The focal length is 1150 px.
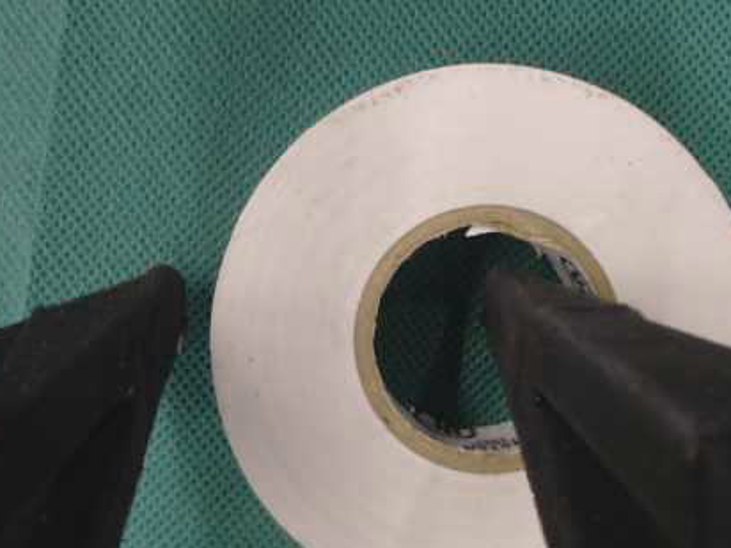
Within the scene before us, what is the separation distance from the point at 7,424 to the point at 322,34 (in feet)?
0.311

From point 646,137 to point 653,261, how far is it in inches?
0.67

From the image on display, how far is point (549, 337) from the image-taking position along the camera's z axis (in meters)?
0.131

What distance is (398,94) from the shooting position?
15.5 cm

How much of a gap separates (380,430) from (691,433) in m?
0.069

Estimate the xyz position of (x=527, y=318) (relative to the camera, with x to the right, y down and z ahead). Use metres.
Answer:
(0.020, 0.005, 0.141)

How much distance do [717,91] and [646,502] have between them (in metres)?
0.092

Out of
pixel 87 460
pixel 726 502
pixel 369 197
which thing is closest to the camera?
pixel 726 502

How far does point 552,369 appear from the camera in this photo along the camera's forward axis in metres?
0.131

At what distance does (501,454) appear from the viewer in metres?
0.158

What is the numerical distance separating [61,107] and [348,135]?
4.7 centimetres

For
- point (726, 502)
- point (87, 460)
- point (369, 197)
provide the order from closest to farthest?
point (726, 502)
point (87, 460)
point (369, 197)

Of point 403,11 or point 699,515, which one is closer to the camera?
point 699,515

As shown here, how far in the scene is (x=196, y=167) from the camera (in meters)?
0.173

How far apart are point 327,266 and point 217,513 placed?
0.045m

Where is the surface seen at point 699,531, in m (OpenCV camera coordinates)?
(0.026, 0.020, 0.090)

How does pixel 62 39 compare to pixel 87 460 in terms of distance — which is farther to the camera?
pixel 62 39

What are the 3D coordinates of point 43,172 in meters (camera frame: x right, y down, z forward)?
(-0.048, -0.015, 0.172)

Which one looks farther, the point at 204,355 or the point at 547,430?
the point at 204,355

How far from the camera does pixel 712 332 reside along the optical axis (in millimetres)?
158

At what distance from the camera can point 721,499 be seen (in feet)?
0.281

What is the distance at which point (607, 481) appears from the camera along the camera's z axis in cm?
12.7

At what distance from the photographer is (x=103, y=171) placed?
6.79 inches
